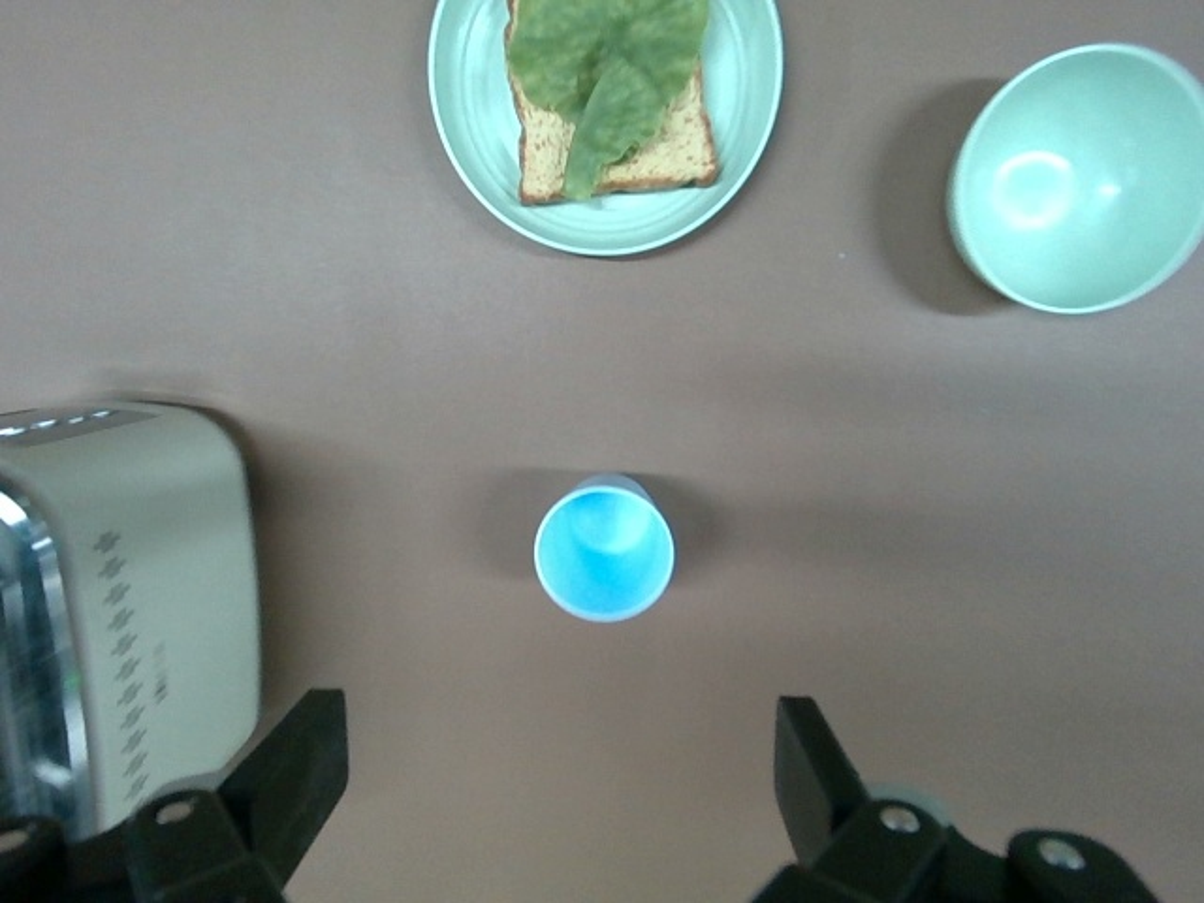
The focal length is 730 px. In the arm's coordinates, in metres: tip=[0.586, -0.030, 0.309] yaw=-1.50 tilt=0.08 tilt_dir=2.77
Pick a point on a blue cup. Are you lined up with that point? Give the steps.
Blue cup: at (604, 540)
Going straight down, the gripper lands at: (607, 486)
Gap right in the picture ≈ -0.004 m
Gap up in the picture ≈ -0.043 m
Picture right, in the arm's axes = (cos(yaw), sin(yaw)) = (cos(-1.50), sin(-1.50)) = (0.071, -0.997)
Picture up, in the arm's axes = (-sin(yaw), cos(yaw)) = (0.997, 0.071)
Move = gap right × picture right + gap up × picture up = -0.004 × (0.071, -0.997) + (-0.043) × (0.997, 0.071) = (-0.043, 0.001) m
Target = tip + move = (0.586, -0.030) + (-0.043, 0.001) = (0.543, -0.029) m
Distance to move = √((-0.043)² + 0.001²) = 0.043 m
Lined up (within 0.02 m)? 0.043 ≥ 0.02, so no
